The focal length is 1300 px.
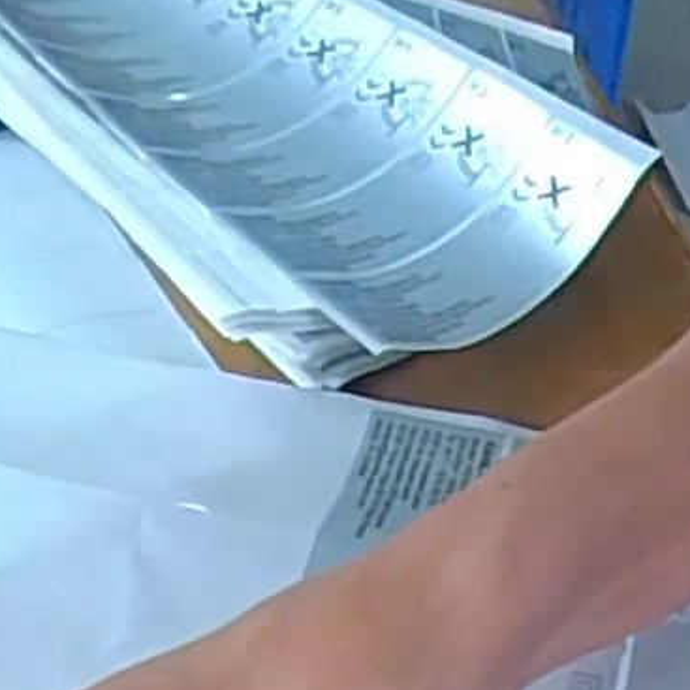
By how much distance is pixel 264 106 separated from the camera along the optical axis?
483 millimetres

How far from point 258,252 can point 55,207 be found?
11.7 cm

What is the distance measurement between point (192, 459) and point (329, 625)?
0.165m

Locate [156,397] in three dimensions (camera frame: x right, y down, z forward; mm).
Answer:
(-56, 16, 390)

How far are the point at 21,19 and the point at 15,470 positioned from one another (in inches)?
8.81

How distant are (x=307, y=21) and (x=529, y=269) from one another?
160mm

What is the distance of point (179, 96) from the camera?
48.3cm

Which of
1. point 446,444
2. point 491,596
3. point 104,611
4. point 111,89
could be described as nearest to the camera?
point 491,596

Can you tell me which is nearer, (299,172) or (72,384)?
(72,384)

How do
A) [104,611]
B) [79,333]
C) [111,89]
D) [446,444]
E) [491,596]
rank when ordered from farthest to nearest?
[111,89]
[79,333]
[446,444]
[104,611]
[491,596]

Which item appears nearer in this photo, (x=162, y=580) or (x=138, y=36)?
(x=162, y=580)

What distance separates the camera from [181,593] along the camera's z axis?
33.3cm

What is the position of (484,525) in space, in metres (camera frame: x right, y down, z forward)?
(0.024, 0.031, 0.223)

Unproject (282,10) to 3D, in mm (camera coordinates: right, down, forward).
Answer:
(-24, -133, 516)

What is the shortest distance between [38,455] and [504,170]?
175 millimetres

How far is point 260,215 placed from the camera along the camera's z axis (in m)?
0.422

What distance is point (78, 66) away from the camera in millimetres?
489

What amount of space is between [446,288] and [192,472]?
10.1cm

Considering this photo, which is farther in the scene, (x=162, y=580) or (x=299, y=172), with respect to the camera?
(x=299, y=172)

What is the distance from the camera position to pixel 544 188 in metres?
0.418

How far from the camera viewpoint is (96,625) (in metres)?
0.330

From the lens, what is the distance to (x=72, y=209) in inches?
18.56

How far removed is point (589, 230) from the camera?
399 mm
